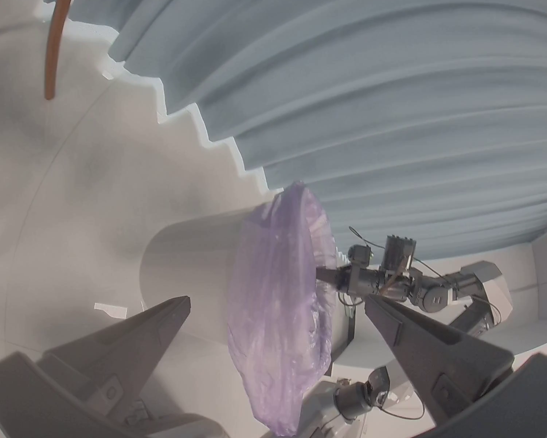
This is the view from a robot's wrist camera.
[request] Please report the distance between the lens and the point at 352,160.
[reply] 27.6 inches
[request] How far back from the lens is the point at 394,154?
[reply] 24.3 inches
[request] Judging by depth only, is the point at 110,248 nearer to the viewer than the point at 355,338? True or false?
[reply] true
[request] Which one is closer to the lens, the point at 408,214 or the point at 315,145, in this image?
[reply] the point at 315,145
